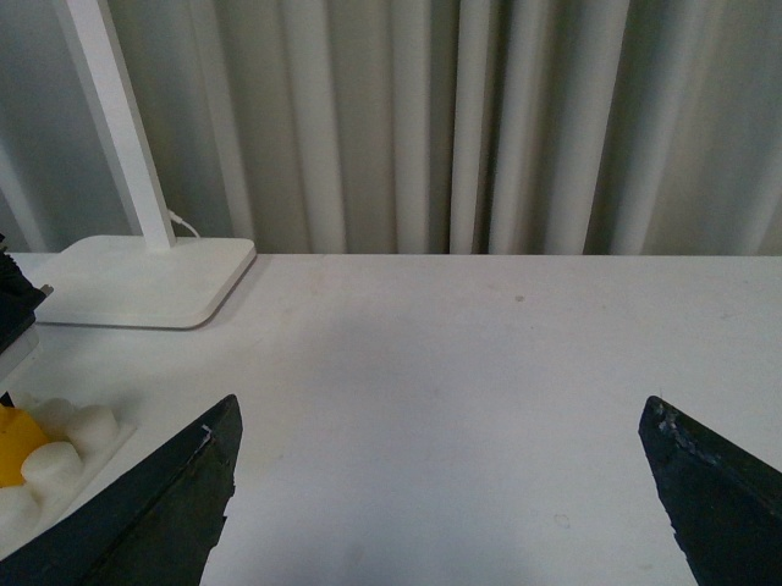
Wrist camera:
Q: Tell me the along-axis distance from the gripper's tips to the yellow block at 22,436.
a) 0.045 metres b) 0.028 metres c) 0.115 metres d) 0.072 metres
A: c
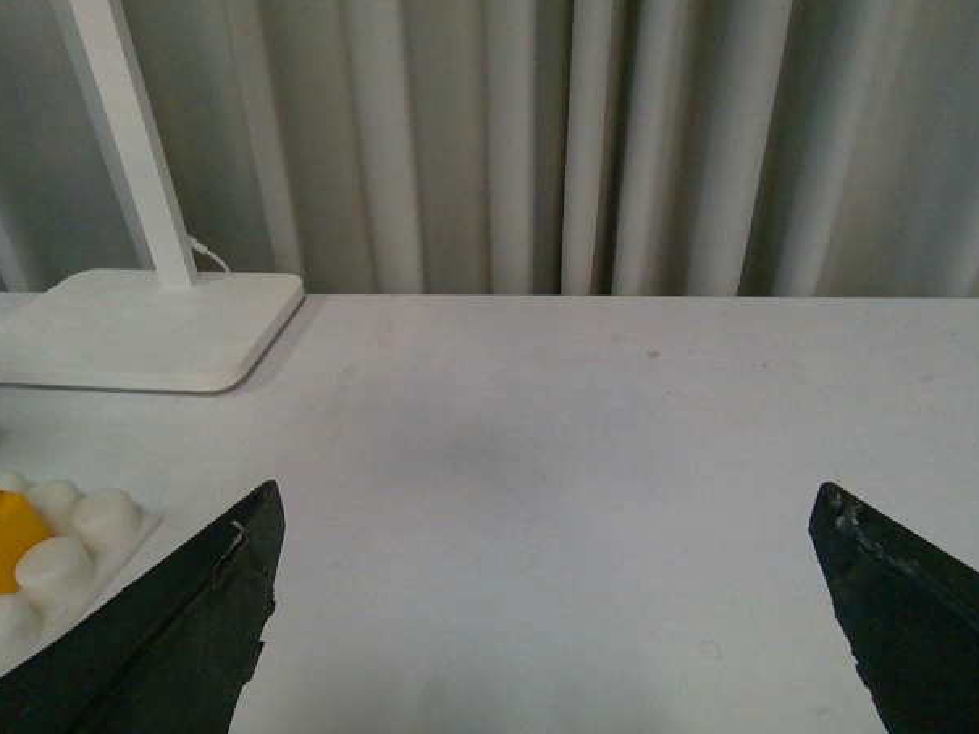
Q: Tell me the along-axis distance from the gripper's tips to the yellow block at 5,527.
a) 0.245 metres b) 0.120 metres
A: b
